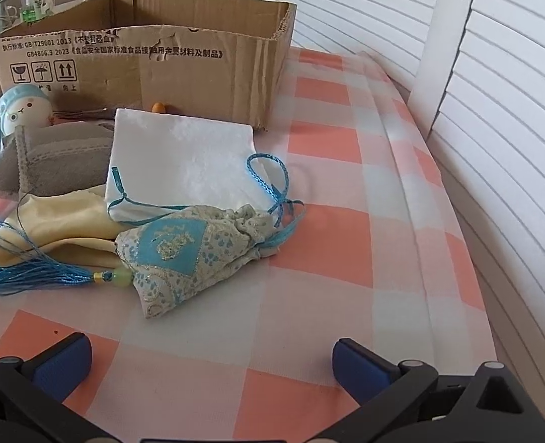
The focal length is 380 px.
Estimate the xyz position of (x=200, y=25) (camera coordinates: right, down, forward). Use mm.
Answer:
(-86, -261, 444)

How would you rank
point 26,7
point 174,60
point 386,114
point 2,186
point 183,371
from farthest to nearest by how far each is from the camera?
1. point 26,7
2. point 386,114
3. point 174,60
4. point 2,186
5. point 183,371

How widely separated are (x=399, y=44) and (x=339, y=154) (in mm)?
304

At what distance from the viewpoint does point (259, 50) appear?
23.6cm

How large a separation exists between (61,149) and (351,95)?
290 mm

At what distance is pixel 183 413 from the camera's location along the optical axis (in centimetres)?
12.4

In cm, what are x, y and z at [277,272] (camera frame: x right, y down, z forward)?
(0.3, 2.5, 18.3)

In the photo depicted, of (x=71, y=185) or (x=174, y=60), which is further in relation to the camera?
(x=174, y=60)

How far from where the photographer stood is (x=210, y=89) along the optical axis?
0.843 ft

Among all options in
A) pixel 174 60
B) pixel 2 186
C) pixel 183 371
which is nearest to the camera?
pixel 183 371

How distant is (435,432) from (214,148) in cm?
21.6

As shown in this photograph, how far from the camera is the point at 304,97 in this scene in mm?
349

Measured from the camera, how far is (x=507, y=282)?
1.018 feet

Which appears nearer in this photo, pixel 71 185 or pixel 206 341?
pixel 206 341

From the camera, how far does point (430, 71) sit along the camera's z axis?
14.71 inches

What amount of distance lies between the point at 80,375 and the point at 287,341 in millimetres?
86

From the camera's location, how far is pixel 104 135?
0.22 meters

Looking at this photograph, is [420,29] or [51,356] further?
[420,29]

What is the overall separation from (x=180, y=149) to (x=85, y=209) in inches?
3.16

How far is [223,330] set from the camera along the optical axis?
15.4cm

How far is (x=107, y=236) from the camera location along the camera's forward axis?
17.2 centimetres

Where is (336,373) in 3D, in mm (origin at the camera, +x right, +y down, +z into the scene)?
(27, 59, 139)

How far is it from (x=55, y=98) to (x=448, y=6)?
1.295ft
